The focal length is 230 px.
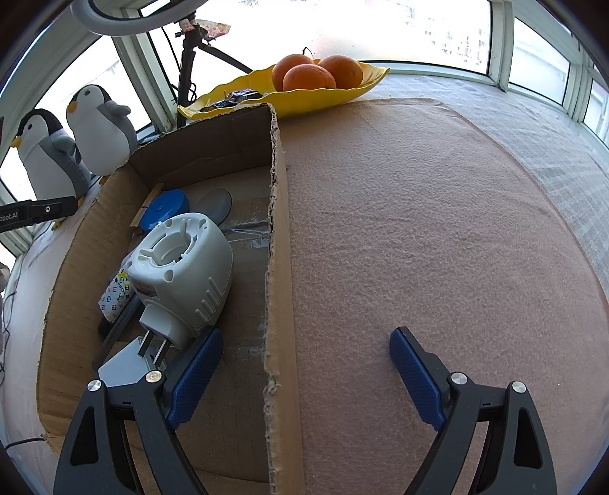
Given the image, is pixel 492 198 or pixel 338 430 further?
pixel 492 198

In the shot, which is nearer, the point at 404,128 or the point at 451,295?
the point at 451,295

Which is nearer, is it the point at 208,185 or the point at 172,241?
the point at 172,241

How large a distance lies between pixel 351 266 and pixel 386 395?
0.255 feet

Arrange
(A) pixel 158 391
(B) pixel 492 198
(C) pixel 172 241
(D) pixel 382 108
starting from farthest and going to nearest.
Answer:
(D) pixel 382 108, (B) pixel 492 198, (C) pixel 172 241, (A) pixel 158 391

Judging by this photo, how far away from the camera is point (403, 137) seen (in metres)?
0.212

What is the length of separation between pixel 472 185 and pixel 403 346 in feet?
0.537

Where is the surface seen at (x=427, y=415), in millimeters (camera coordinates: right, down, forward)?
(44, 55, 65)

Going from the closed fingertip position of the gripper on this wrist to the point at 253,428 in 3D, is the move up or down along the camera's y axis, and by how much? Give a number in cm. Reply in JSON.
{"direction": "down", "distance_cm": 4.8}

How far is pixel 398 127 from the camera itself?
225 millimetres

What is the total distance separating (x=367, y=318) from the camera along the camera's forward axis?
125 millimetres

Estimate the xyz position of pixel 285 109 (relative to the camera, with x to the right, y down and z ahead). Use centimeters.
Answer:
(-2.2, -17.4, 22.6)

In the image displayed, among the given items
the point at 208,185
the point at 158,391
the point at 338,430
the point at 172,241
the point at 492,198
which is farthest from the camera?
the point at 208,185

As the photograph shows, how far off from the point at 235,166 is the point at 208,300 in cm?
14.7

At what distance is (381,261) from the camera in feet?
0.465

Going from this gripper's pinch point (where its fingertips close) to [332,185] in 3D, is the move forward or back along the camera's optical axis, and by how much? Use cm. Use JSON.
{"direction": "forward", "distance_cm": 5.4}

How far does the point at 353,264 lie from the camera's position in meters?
0.143

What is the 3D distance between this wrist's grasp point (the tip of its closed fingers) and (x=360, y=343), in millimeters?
30

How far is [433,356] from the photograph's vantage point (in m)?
0.084

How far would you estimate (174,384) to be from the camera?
0.066 meters

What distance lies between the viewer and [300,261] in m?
0.150

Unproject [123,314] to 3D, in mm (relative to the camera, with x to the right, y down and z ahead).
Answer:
(-129, 36, 131)

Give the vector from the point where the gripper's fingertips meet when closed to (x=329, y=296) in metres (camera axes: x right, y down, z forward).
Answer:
(0.013, -0.018, 0.006)

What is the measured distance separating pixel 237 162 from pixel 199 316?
0.508 feet

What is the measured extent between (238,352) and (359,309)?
0.072 meters

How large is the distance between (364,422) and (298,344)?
5.5cm

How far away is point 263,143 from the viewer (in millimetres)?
188
